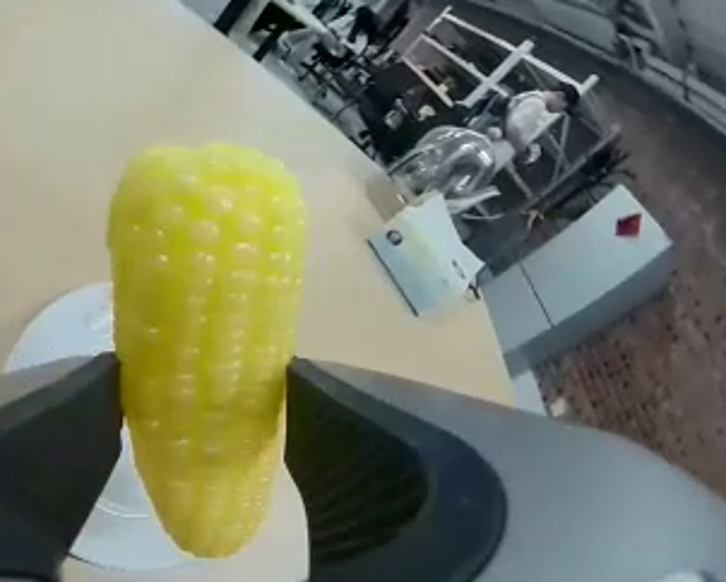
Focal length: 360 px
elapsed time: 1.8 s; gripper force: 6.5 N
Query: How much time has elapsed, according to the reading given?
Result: The elapsed time is 1.8 s.
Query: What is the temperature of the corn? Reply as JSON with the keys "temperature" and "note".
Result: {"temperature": null, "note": "The corn's temperature can't be told from a photo."}
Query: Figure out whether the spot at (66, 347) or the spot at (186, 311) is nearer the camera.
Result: the spot at (186, 311)
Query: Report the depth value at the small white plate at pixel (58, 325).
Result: 14.9 cm
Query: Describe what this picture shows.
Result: A gripper with dark fingers holds a yellow corn cob above a white plate on a light tabletop, with a tissue-box-like object on the table and a cluttered room with a brick-coloured floor behind it.
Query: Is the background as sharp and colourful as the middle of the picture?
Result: No, the background is somewhat blurry and looks greyish and washed out.
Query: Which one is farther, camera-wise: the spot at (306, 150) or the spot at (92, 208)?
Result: the spot at (306, 150)
